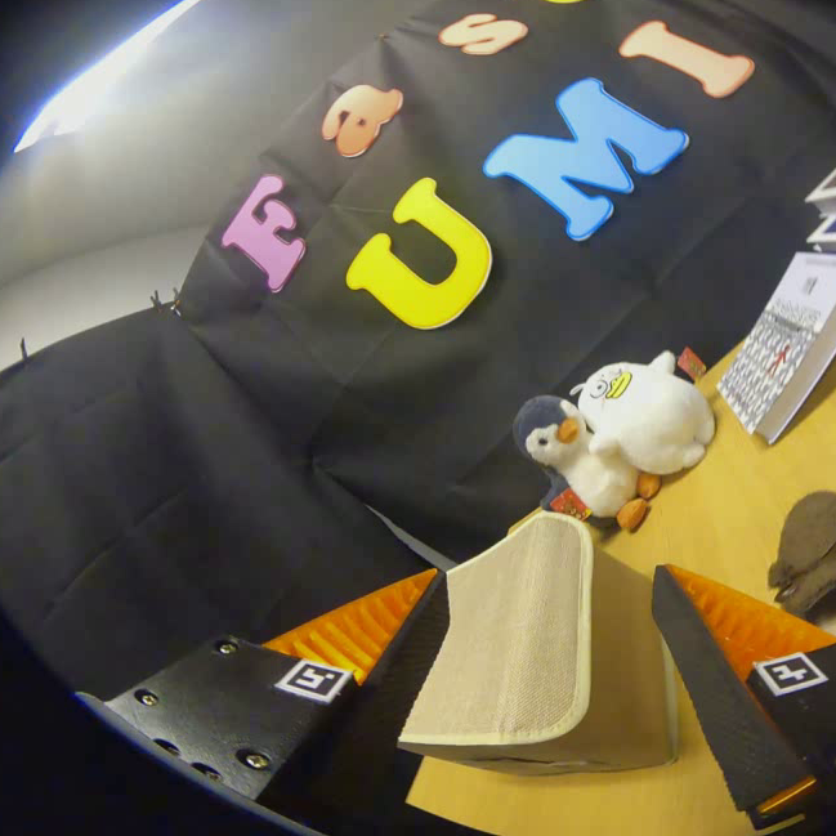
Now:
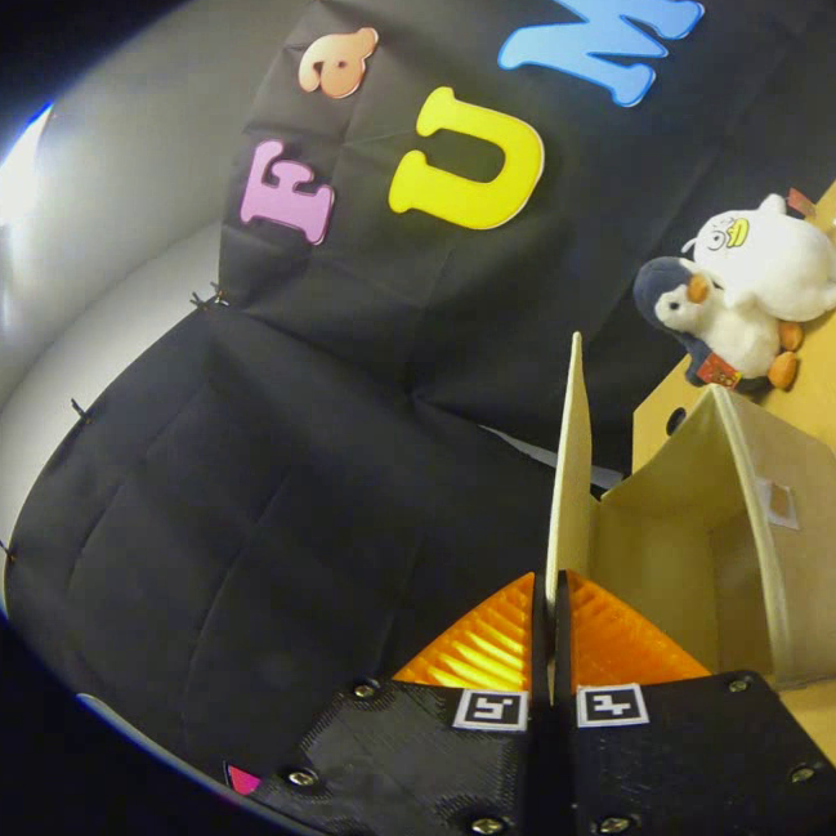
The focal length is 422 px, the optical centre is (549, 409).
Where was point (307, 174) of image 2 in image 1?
[290, 222]
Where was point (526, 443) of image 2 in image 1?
[405, 532]
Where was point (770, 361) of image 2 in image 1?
[621, 504]
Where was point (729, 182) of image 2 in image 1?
[645, 329]
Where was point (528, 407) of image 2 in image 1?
[414, 501]
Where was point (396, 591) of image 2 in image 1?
[243, 630]
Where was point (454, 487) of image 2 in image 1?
[319, 553]
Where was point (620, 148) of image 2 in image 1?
[558, 279]
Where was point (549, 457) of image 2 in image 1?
[425, 551]
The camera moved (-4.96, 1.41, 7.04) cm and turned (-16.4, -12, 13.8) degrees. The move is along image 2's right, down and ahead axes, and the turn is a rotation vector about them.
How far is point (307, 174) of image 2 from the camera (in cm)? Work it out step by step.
In image 1: (290, 222)
Lens distortion: too large to triangulate
Depth by eye ≈ 72.1 cm
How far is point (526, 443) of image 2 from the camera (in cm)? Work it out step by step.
In image 1: (405, 532)
Lens distortion: too large to triangulate
Depth by eye ≈ 113.2 cm
